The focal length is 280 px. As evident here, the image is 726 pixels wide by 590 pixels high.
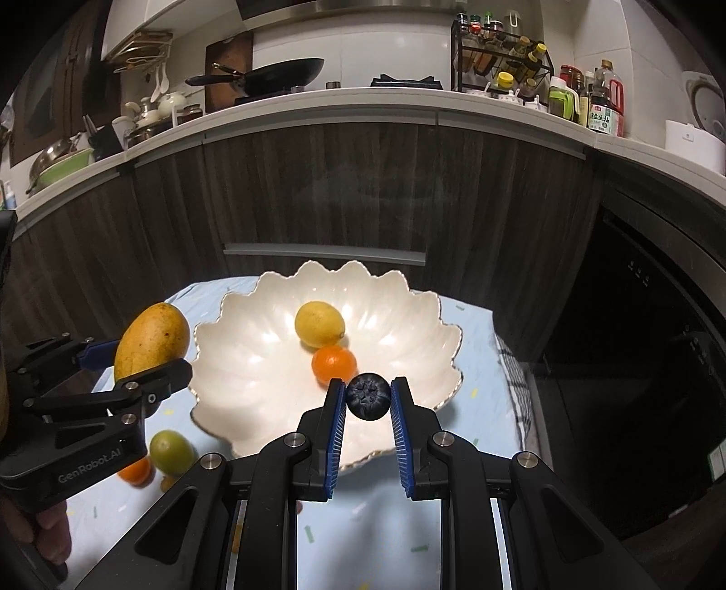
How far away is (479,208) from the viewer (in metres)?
0.562

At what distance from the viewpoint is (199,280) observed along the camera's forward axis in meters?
0.849

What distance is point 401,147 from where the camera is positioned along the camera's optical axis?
1.684ft

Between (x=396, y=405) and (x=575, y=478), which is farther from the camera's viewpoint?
(x=575, y=478)

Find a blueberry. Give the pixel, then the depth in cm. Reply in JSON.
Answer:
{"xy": [369, 396], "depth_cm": 11.4}

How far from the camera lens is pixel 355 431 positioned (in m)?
0.250

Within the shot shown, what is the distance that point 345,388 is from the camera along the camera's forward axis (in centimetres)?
11.7

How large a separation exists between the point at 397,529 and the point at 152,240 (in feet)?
3.581

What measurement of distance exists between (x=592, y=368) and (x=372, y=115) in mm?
746

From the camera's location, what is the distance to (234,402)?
260 millimetres

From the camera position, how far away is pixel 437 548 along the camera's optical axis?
0.158 m

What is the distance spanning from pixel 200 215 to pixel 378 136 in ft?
1.823

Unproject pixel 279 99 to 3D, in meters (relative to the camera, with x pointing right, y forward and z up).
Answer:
(-0.188, 0.452, 0.461)

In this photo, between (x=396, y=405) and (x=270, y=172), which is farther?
(x=270, y=172)

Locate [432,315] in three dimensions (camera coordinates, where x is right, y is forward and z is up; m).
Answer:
(0.074, 0.308, -0.003)

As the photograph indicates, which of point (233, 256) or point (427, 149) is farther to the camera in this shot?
point (233, 256)

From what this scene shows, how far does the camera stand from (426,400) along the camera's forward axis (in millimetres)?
243

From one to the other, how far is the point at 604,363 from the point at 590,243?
277 mm
